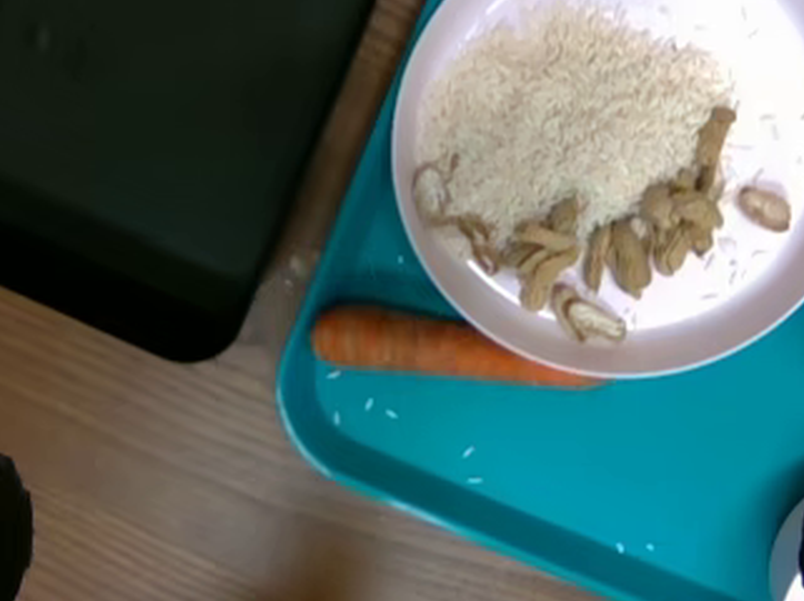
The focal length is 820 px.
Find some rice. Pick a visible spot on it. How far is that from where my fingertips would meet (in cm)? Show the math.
Where the fingertips would meet: at (411, 502), depth: about 9.5 cm
Rice: at (569, 101), depth: about 32.8 cm
Forward = object depth - fingertip depth = 32.8 - 9.5 = 23.3 cm
Right of the fingertips: about 6.1 cm
Down from the fingertips: about -7.9 cm
Straight-line distance = sqrt(forward^2 + right^2 + down^2) = sqrt(23.3^2 + 6.1^2 + (-7.9)^2) = 25.3 cm
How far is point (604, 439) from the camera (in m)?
0.363
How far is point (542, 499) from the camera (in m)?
0.371
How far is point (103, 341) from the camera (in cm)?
37.2
